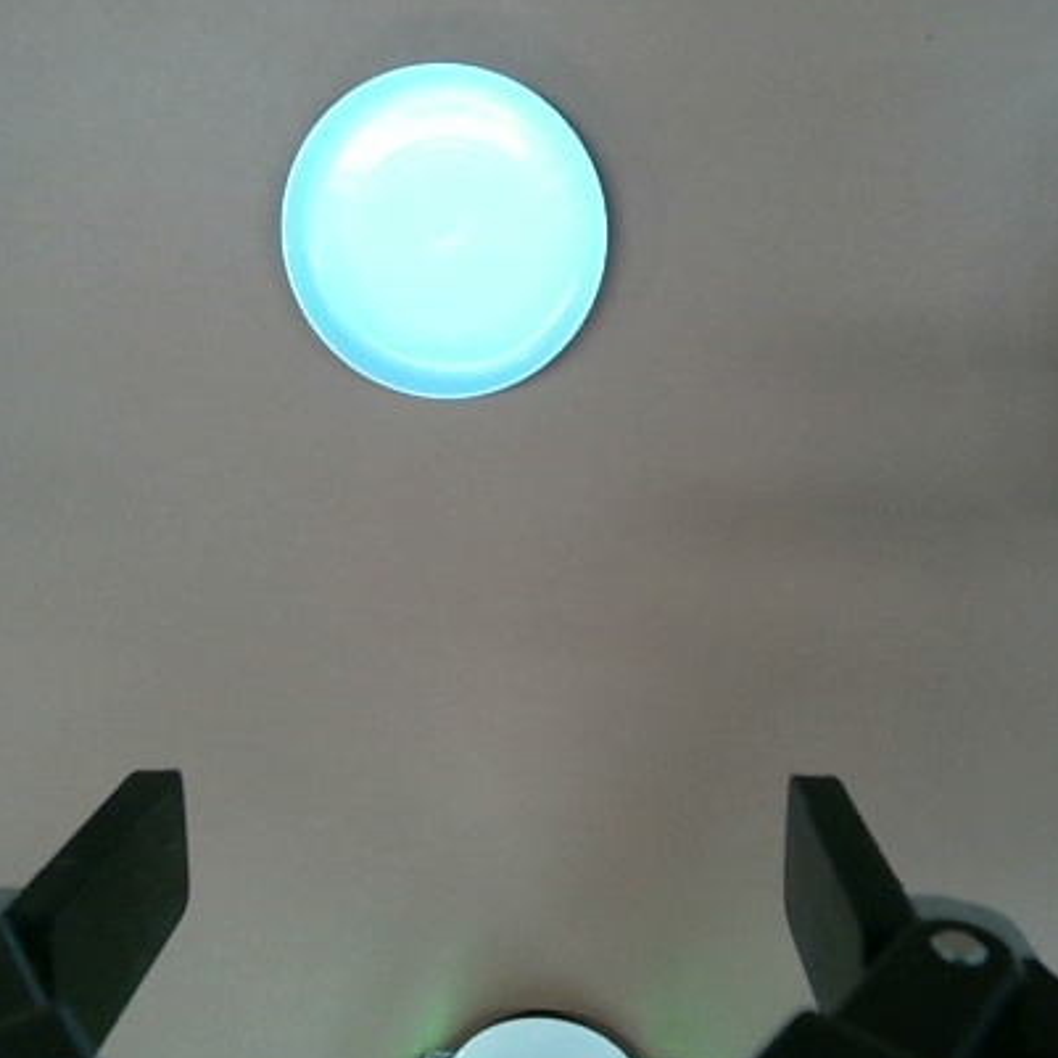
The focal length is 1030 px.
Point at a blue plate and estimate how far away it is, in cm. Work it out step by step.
Position in the image: (444, 199)
Opposite edges: (444, 64), (444, 397)
Size in pixels = 397 - 64 = 333 px
Actual size ≈ 18.4 cm
Depth = focal length × actual size / size in pixels = 1030 × 18.4 / 333 = 56.9 cm
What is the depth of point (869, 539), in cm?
61.2
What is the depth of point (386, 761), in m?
0.672
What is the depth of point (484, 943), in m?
0.699
